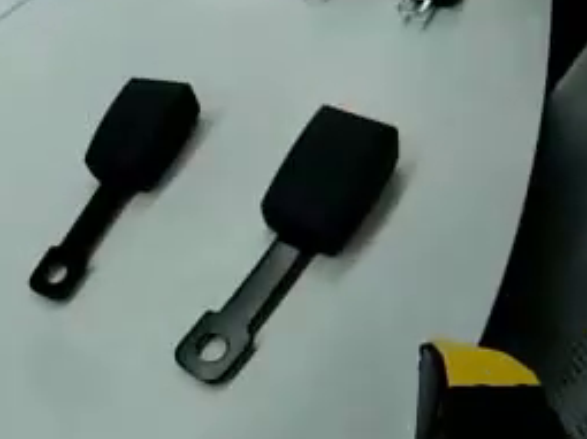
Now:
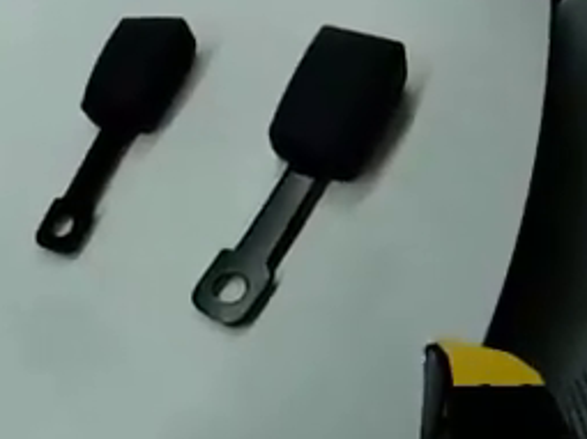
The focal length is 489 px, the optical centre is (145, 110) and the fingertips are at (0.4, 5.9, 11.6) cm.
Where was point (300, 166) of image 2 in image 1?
[288, 238]
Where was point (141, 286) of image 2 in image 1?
[128, 337]
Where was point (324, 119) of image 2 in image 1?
[315, 195]
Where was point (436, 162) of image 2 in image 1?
[418, 240]
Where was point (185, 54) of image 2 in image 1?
[188, 119]
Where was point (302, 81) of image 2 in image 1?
[297, 158]
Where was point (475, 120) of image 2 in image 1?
[459, 204]
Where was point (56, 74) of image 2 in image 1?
[61, 123]
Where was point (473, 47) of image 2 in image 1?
[463, 131]
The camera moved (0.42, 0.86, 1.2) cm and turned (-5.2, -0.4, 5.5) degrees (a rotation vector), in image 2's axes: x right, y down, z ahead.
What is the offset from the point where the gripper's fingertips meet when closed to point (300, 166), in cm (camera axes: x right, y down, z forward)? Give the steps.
Match in image 1: (288, 238)
Lens distortion: too large to triangulate
Depth ≈ 21.8 cm
Right of the camera ≈ 7.2 cm
Down from the camera ≈ 2.6 cm
From the fingertips = (right, down, depth) - fingertips = (7.2, 2.6, 21.8) - (0.4, 5.9, 11.6) = (6.8, -3.3, 10.2) cm
Between the fingers? no
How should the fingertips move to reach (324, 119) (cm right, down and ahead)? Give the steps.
Match in image 1: (315, 195)
Lens distortion: too large to triangulate
Depth ≈ 21.1 cm
Right of the camera ≈ 8.1 cm
Down from the camera ≈ 0.4 cm
From the fingertips = (right, down, depth) - fingertips = (8.1, 0.4, 21.1) - (0.4, 5.9, 11.6) = (7.7, -5.5, 9.5) cm
Between the fingers? no
